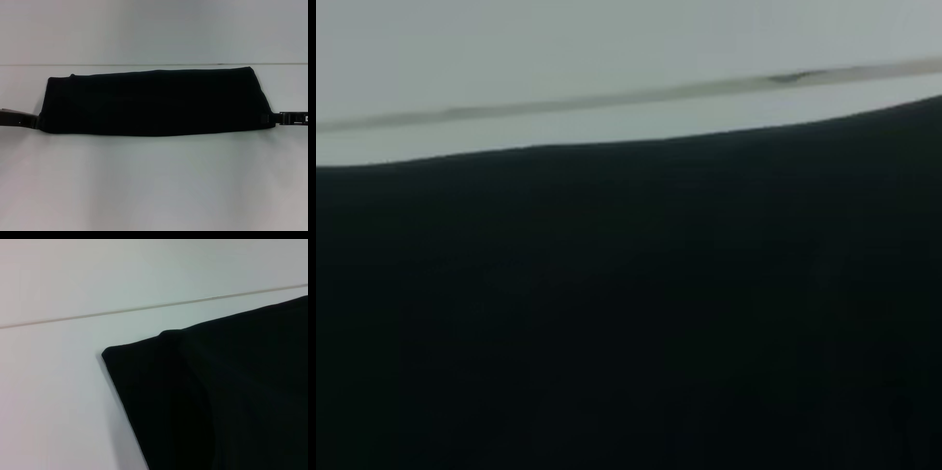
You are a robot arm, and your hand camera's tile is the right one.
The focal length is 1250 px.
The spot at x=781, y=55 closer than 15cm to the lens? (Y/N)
N
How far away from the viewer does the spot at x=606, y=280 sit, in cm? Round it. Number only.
33
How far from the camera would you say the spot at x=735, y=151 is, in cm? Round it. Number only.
34
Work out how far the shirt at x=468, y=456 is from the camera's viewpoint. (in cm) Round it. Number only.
31
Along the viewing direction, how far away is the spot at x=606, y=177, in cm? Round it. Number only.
36
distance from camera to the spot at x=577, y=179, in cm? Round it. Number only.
36
